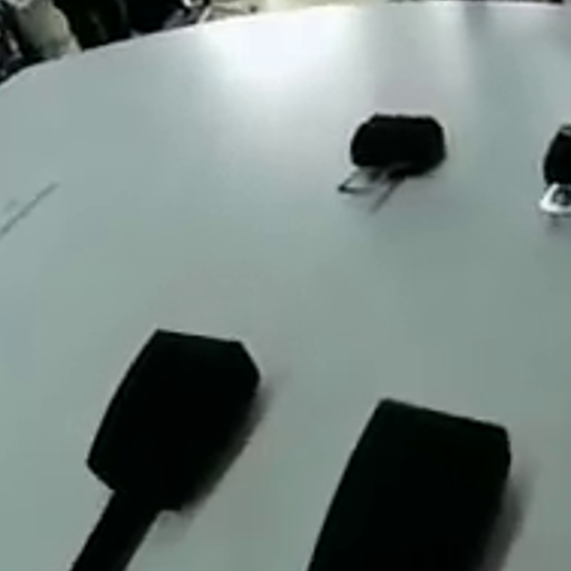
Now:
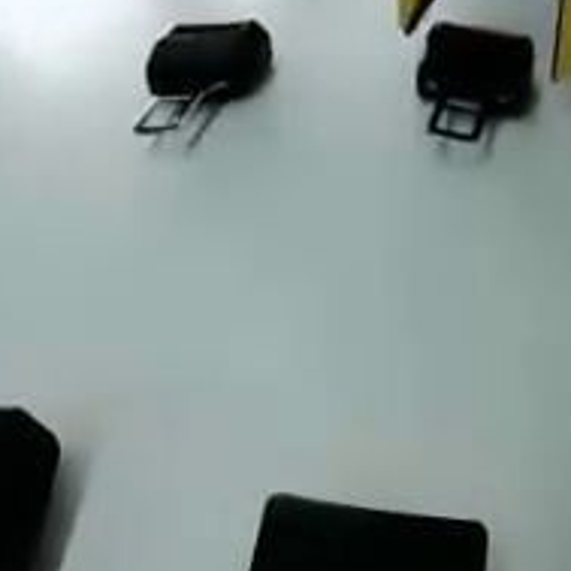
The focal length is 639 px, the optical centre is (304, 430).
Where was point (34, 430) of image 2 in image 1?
[244, 358]
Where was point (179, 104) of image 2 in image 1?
[372, 173]
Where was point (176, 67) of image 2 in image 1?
[372, 147]
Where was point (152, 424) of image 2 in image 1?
[322, 374]
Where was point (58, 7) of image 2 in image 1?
[287, 84]
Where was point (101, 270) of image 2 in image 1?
[304, 279]
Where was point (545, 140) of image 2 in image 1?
out of view
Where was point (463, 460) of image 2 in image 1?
[521, 419]
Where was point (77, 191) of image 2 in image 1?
[293, 226]
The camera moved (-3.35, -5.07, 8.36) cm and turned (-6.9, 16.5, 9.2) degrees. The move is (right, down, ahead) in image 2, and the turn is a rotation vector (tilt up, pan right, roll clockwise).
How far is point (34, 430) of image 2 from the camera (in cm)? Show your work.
Same point in image 1: (244, 358)
Lens distortion: too large to triangulate
Estimated depth ≈ 16.5 cm
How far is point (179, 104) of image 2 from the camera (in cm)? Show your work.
Same point in image 1: (372, 173)
Lens distortion: too large to triangulate
Estimated depth ≈ 25.6 cm
